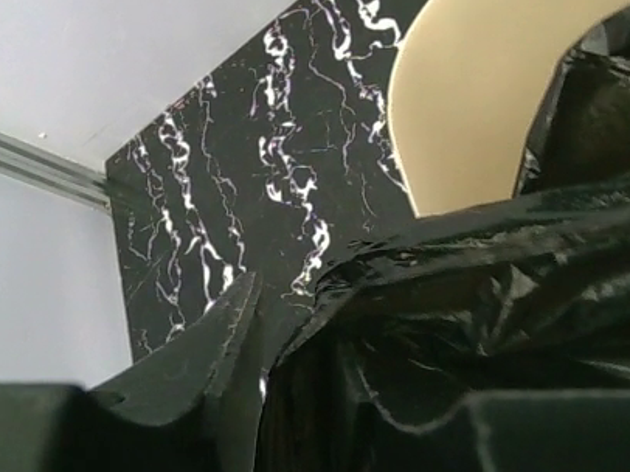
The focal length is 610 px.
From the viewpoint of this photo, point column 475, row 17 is 7.4 inches away.
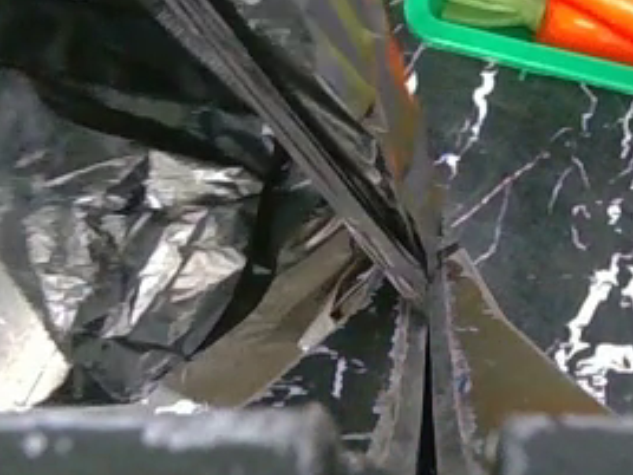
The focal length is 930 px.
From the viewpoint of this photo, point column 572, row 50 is 17.3 inches away.
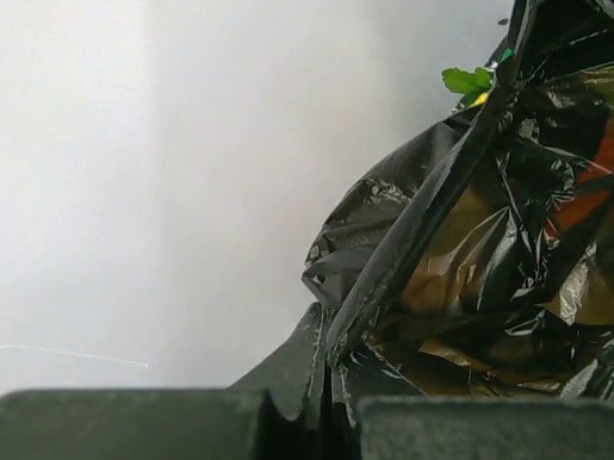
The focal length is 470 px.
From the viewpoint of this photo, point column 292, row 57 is 27.1 inches away.
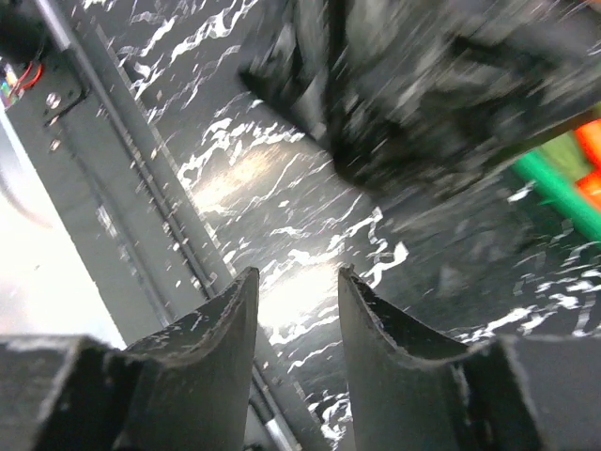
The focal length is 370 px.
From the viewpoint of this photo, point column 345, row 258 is 15.7 inches away.
